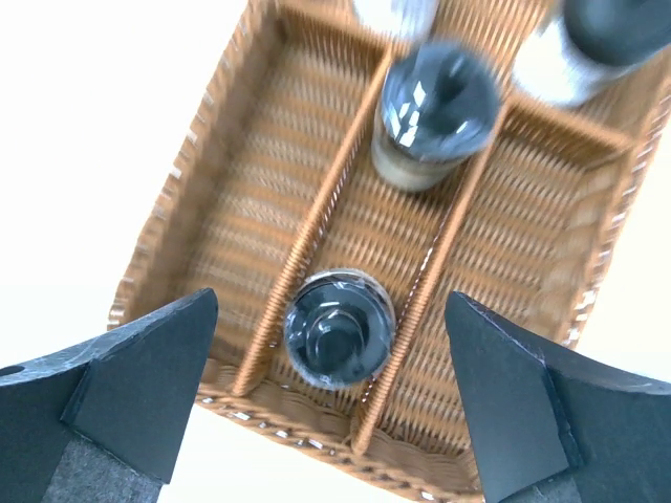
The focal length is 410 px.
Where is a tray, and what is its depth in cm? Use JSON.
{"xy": [274, 198], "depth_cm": 32.1}
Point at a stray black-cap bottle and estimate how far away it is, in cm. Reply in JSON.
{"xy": [341, 320], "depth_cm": 19.4}
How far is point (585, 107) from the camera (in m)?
0.315
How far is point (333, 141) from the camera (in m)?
0.322
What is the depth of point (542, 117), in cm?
27.1
